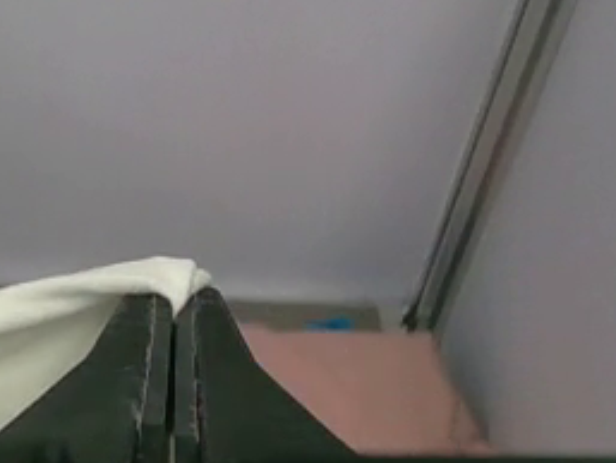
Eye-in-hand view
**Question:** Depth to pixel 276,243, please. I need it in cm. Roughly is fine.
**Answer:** The camera is 87 centimetres from pixel 276,243.

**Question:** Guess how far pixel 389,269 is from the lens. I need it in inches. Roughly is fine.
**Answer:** 36 inches or so.

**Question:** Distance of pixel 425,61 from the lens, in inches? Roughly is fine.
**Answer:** About 30 inches from the camera.

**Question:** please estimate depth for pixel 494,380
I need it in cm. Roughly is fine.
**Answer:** Looks like 79 centimetres.

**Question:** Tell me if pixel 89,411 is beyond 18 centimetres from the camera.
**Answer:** no

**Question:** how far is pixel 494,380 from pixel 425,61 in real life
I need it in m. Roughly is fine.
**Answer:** 0.26 metres

